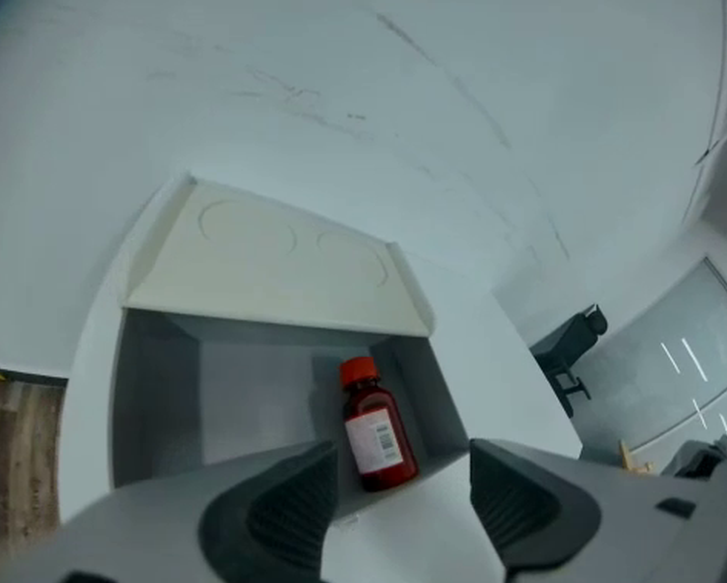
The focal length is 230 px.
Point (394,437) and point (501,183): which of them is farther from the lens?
point (501,183)
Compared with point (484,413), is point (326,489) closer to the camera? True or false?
True
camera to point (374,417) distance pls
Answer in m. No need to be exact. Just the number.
0.15
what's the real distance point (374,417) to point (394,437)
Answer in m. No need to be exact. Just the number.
0.02
